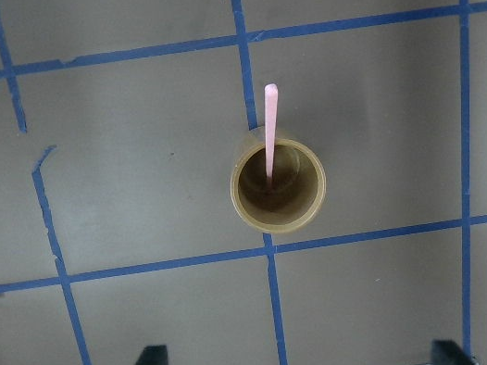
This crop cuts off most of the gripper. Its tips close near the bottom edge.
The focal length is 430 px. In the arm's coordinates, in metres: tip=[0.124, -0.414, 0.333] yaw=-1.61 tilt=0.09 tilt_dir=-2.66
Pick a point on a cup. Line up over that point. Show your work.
Cup: pixel (286, 207)
Going straight down, the gripper lands at: (262, 195)
Gap right in the image ≈ 0.021 m
Gap up in the image ≈ -0.005 m
Image right, in the arm's axes = (cos(yaw), sin(yaw)) = (cos(-1.61), sin(-1.61)) = (-0.039, -0.999)
Image up, in the arm's axes = (-sin(yaw), cos(yaw)) = (0.999, -0.039)
Move = gap right × image right + gap up × image up = 0.021 × (-0.039, -0.999) + (-0.005) × (0.999, -0.039) = (-0.006, -0.021) m
Target = tip + move = (0.124, -0.414) + (-0.006, -0.021) = (0.118, -0.435) m
Distance to move = √((-0.006)² + (-0.021)²) = 0.022 m
Already lined up (within 0.02 m)? 0.022 ≥ 0.02, so no
